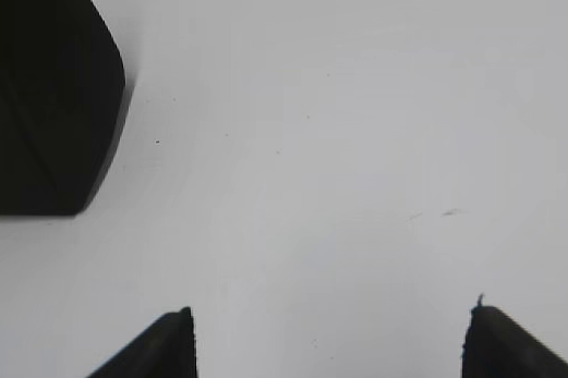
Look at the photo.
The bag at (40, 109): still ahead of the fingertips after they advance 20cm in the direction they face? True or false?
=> True.
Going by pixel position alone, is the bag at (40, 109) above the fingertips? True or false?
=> True.
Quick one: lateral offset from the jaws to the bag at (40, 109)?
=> Around 17.8cm left.
